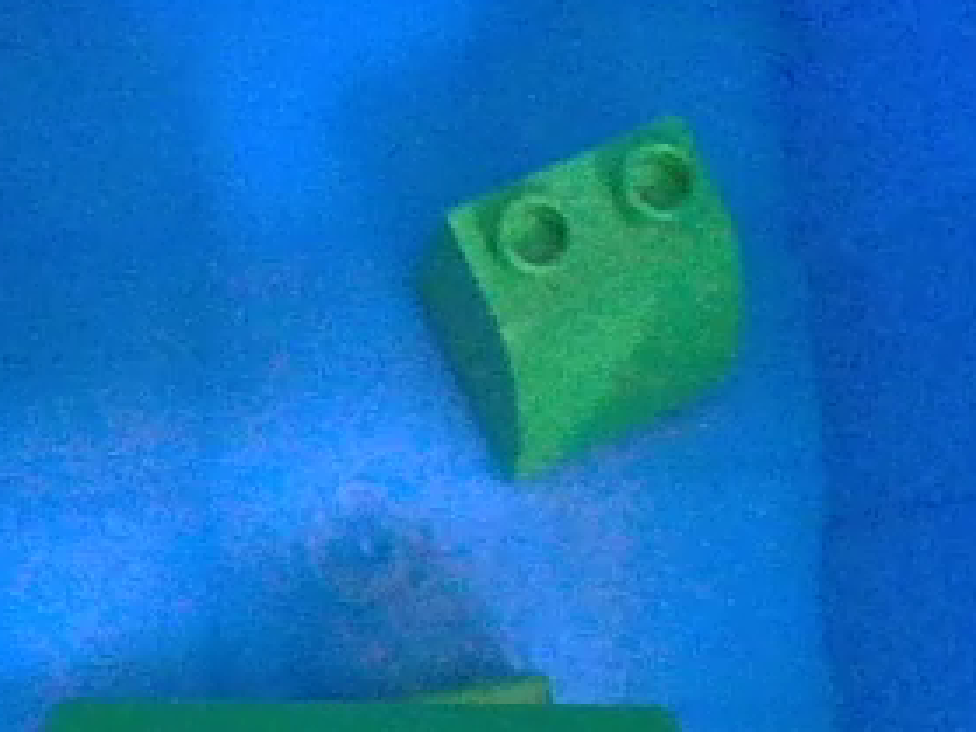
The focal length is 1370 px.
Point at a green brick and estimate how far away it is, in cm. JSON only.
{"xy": [578, 285], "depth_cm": 16.0}
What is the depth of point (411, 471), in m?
0.18
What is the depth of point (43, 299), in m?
0.18
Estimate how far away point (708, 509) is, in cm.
18.8
